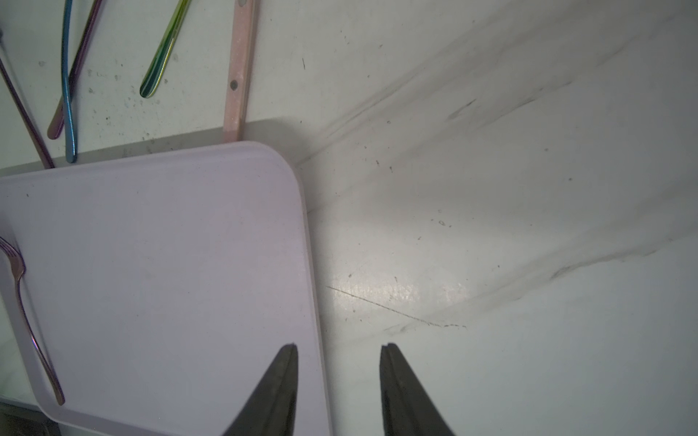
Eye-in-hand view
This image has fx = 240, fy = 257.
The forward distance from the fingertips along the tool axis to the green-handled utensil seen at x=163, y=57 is 149 millimeters.
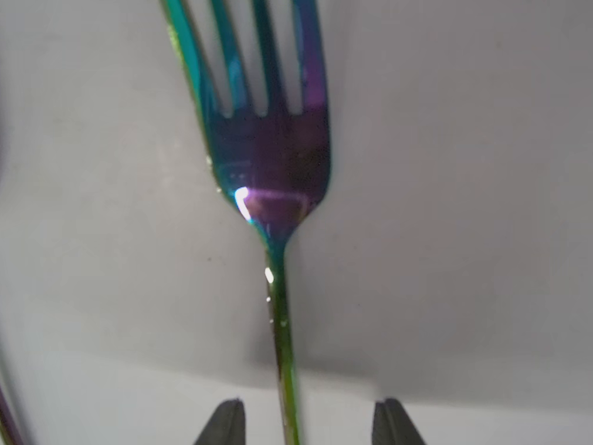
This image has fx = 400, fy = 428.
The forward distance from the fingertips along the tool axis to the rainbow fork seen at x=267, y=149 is 7 millimeters.
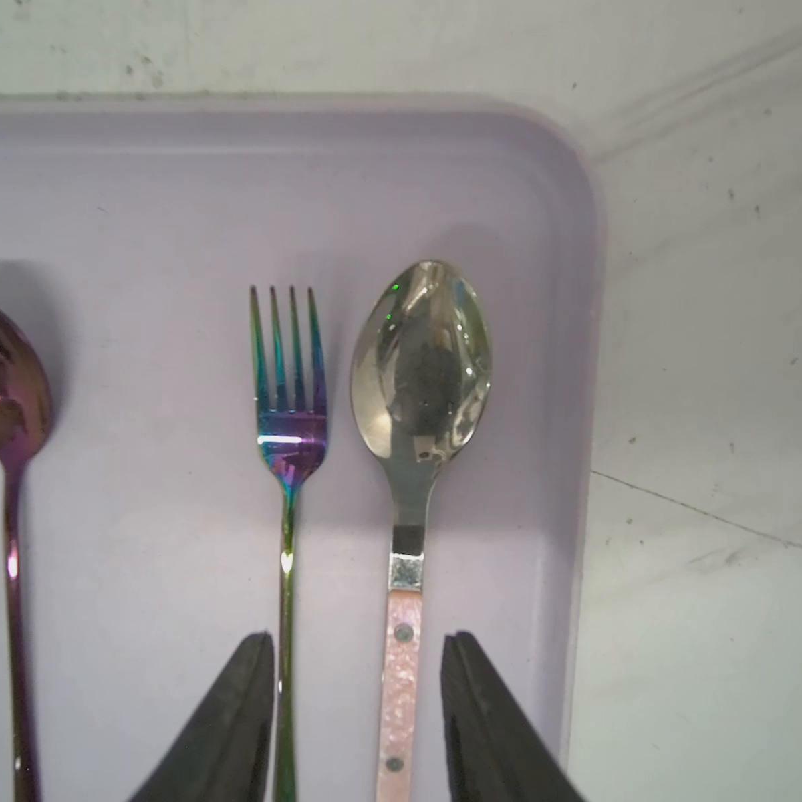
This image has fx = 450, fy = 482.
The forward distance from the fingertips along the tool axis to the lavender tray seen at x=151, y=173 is 91 millimeters.
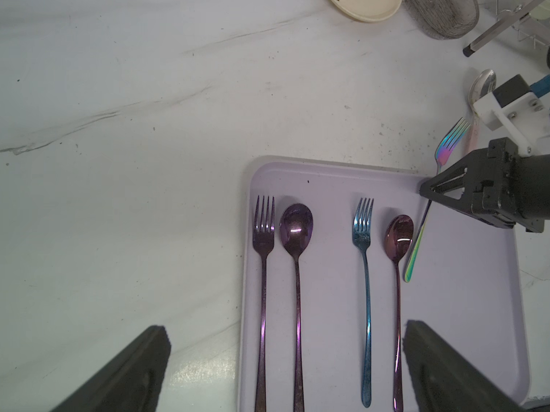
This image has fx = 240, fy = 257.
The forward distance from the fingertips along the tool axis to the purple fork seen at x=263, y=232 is 152 millimeters.
